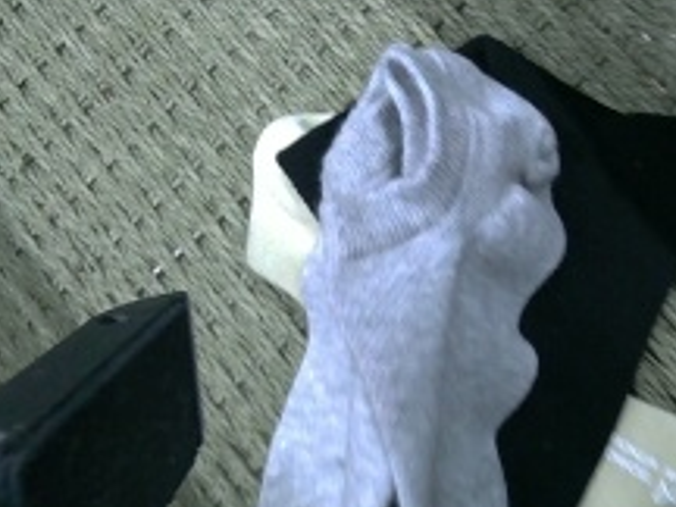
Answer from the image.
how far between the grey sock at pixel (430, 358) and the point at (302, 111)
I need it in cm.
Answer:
12.5 centimeters
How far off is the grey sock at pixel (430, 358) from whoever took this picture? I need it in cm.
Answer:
15.9 centimeters
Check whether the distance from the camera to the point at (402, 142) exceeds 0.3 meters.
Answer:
no
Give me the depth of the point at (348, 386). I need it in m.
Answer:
0.180 meters
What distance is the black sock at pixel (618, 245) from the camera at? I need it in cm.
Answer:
19.5 centimeters
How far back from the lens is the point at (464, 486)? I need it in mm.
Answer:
170 millimeters
